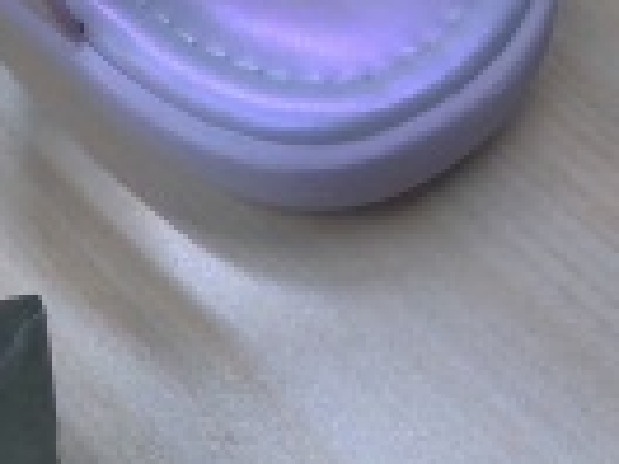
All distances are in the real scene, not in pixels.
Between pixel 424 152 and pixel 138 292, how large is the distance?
0.116ft

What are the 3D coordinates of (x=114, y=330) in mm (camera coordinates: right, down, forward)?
(-21, 11, 113)

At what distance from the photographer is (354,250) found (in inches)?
4.55

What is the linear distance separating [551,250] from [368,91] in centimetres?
2.7

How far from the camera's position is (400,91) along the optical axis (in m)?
0.108

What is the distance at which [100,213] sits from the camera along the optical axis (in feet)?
0.397

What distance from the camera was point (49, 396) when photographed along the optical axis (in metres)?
0.089

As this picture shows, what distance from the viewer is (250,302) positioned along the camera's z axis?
113 mm

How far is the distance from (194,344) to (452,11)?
46 millimetres

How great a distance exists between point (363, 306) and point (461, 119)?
23 mm

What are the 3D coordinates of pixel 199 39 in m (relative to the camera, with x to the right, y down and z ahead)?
(-0.012, -0.021, 0.114)

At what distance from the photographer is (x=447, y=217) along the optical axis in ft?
0.384

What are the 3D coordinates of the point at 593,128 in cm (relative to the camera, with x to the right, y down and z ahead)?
(3.4, -1.2, 12.2)

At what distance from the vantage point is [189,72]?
0.111 metres

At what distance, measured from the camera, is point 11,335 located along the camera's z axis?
0.084 metres

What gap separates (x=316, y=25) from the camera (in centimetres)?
11.4

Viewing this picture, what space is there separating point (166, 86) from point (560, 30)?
0.172 feet
